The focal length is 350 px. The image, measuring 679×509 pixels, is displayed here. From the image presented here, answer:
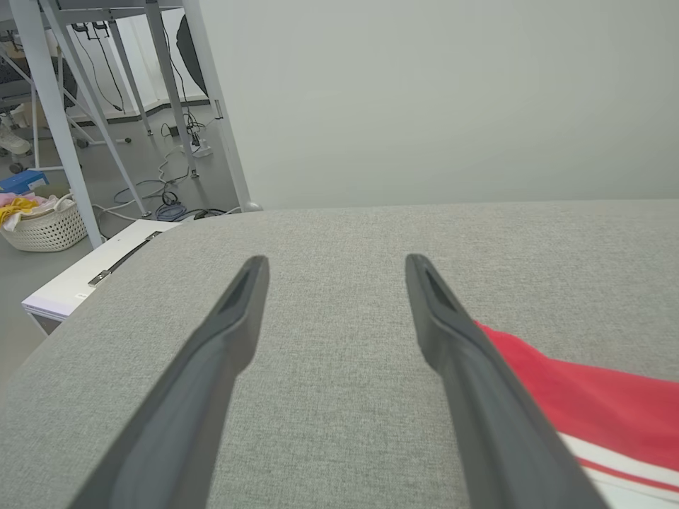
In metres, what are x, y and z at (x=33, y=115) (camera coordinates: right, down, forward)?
(-1.848, -0.840, 1.893)

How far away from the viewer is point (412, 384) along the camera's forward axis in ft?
0.737

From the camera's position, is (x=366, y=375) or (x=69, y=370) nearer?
(x=366, y=375)

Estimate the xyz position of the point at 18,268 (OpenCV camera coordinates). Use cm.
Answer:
(-116.2, 5.4, 115.2)

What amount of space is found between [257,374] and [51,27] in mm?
1324

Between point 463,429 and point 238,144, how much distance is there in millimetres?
682

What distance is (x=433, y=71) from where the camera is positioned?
53.2cm

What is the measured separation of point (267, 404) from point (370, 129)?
506mm

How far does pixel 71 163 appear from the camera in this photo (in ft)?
2.962

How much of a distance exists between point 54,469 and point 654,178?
850 mm

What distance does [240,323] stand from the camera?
0.078 metres

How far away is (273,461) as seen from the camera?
0.197 metres

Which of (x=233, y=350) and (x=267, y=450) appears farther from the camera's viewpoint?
(x=267, y=450)

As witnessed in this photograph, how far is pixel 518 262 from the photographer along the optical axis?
0.304m

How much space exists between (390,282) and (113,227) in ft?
4.425

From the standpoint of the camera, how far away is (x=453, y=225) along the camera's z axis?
14.53 inches

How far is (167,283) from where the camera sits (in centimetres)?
34.7

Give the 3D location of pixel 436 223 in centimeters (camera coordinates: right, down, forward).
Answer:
(10.5, -3.5, 37.9)

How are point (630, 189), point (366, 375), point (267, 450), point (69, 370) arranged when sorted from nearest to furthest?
point (267, 450) < point (366, 375) < point (69, 370) < point (630, 189)

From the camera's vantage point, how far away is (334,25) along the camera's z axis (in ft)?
1.672

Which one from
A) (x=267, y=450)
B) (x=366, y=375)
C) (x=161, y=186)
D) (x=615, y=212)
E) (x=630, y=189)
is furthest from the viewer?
(x=161, y=186)

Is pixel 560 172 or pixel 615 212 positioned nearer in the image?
pixel 615 212

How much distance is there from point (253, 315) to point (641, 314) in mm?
285
